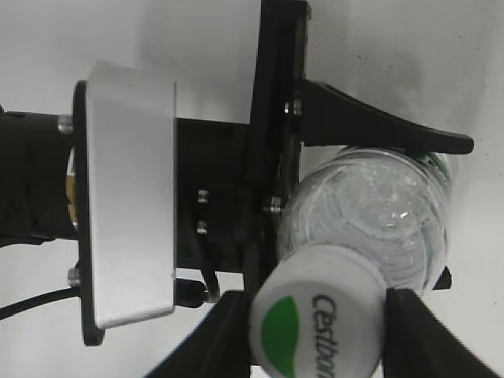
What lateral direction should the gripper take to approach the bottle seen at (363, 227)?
right
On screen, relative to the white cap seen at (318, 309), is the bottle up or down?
up
